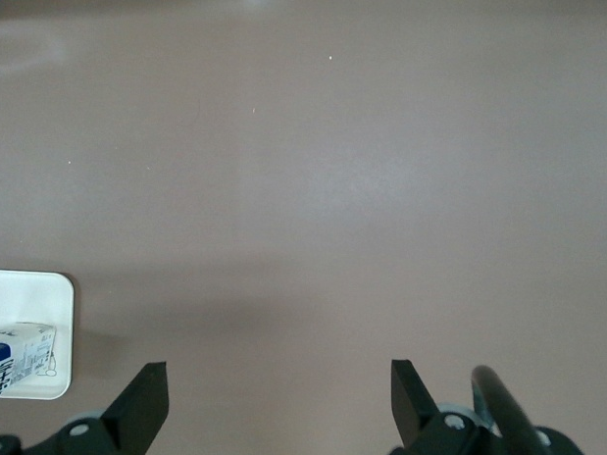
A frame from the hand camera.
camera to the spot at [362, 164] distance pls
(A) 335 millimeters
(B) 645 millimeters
B
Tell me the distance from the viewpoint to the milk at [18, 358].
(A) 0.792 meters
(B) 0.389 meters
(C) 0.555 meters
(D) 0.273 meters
C
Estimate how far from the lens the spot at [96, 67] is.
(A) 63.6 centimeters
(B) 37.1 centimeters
A
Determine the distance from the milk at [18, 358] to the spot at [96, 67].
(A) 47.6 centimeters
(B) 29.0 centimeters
A
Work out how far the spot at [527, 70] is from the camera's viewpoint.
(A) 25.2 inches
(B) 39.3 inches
A
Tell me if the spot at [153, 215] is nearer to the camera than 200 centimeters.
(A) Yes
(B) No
A
